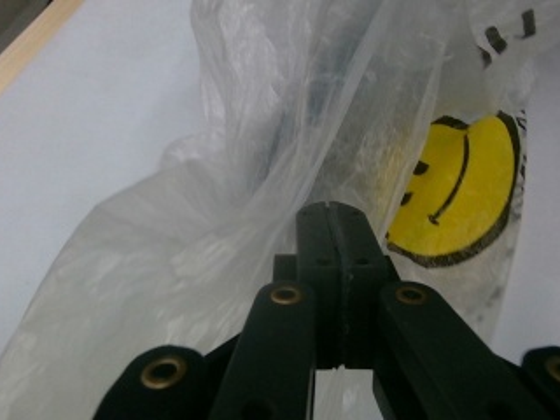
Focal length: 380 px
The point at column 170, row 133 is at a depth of 28.6 centimetres.
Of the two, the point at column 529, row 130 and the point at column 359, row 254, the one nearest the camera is the point at column 359, row 254.
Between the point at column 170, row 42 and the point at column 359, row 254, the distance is 31.7 centimetres.
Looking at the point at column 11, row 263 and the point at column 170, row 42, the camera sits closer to the point at column 11, row 263.
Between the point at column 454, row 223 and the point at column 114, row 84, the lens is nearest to the point at column 454, row 223.
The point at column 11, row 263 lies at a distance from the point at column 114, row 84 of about 15.8 centimetres.
